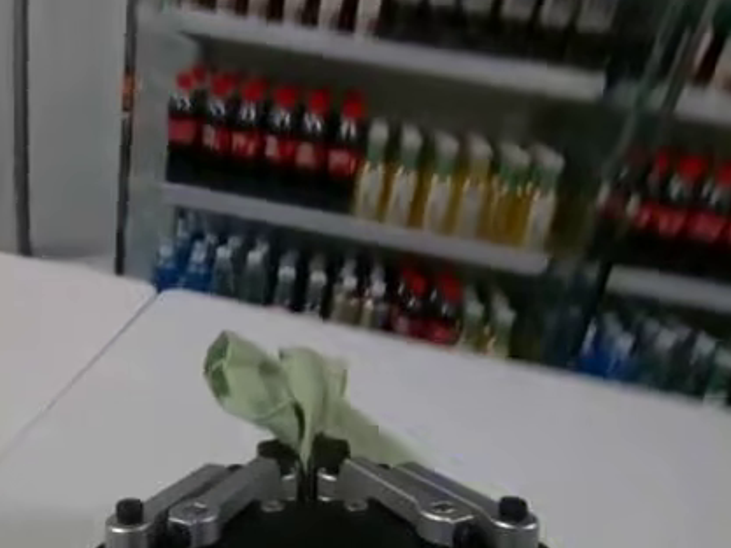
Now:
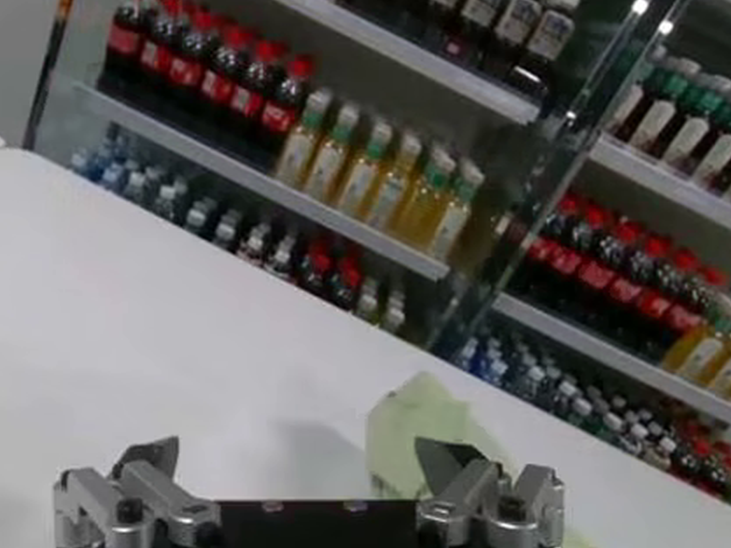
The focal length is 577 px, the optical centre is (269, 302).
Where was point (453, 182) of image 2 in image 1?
[532, 175]
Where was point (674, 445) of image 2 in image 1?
out of view
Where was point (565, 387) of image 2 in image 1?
[702, 345]
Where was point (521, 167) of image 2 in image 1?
[597, 139]
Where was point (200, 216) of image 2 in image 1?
[290, 271]
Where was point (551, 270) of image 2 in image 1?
[657, 234]
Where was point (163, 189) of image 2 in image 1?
[250, 256]
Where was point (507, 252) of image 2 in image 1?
[609, 229]
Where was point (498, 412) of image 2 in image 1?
[697, 430]
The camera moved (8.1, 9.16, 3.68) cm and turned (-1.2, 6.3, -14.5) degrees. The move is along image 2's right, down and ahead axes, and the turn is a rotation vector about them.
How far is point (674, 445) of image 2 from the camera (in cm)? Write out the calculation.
Same point in image 1: out of view, so can't triangulate
Depth ≈ 135.9 cm
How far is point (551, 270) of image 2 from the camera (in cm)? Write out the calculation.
Same point in image 1: (657, 234)
Lens distortion: small
Corrected for the turn = (657, 234) rotated by (1.2, -6.3, 14.5) degrees = (577, 312)
Shift in y = 312 − 270 = 42 px
Pixels from centre = 312 − 302 = 10 px
Depth = (focal length × move down − pixels from centre × move ahead) ÷ shift = (577 × 9.16 − 10 × 3.68) ÷ 42 = (5285.32 − 36.8) ÷ 42 = 5248.52 ÷ 42 = 125.0 cm
